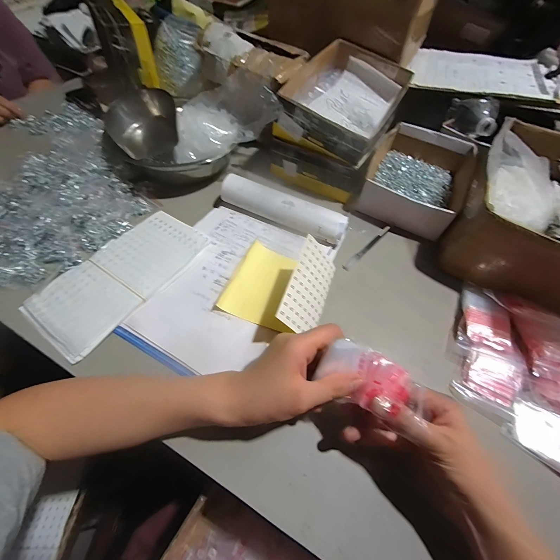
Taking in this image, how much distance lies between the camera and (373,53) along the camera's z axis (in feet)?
1.814

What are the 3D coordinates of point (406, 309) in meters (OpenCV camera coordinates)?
(0.190, 0.044, 0.406)

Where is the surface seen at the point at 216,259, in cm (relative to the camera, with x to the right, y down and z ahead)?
(-10.0, -3.3, 42.0)

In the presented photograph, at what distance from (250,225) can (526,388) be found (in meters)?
0.442

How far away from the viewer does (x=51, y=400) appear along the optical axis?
0.260 metres

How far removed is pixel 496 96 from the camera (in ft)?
1.853

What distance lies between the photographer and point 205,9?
697 millimetres

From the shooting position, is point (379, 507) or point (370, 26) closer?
point (379, 507)

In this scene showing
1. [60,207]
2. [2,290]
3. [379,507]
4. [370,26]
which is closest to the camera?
[379,507]

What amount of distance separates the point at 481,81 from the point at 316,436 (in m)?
0.793

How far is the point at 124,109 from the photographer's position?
1.712 ft

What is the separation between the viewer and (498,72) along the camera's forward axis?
2.037 feet

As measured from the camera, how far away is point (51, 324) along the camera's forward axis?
1.120ft

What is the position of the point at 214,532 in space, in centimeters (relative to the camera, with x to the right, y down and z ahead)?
(-8.7, 33.8, 36.1)

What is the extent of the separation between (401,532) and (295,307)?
0.804 feet

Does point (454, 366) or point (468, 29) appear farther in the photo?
point (468, 29)

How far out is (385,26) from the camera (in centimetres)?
51.0

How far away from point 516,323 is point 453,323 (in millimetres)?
88

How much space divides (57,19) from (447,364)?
4.641 ft

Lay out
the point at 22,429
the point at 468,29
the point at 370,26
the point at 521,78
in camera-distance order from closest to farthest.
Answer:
the point at 22,429 → the point at 370,26 → the point at 521,78 → the point at 468,29

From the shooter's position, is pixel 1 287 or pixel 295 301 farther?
pixel 1 287

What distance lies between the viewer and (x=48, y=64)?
2.738 feet

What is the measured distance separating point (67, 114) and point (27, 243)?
0.413 m
